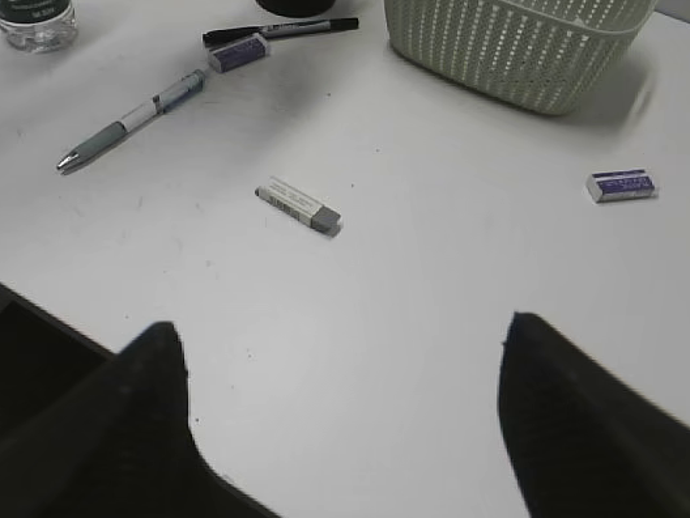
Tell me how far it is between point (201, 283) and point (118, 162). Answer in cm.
11.8 centimetres
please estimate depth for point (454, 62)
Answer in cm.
49.9 centimetres
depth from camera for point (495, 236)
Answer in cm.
42.9 centimetres
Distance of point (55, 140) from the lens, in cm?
45.0 centimetres
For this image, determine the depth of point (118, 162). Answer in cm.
44.2 centimetres
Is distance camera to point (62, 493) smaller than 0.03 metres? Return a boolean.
false
